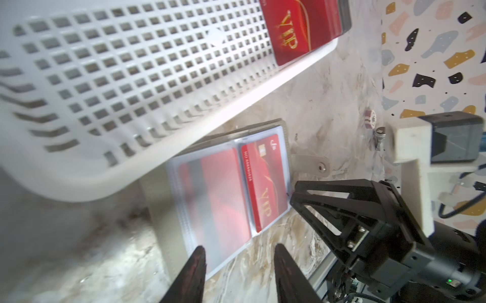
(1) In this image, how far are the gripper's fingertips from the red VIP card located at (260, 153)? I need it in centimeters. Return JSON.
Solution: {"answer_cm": 10.7}
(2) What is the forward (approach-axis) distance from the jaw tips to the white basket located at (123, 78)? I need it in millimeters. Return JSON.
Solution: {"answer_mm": 57}
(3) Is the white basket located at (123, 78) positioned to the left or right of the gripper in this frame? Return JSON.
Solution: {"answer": "left"}
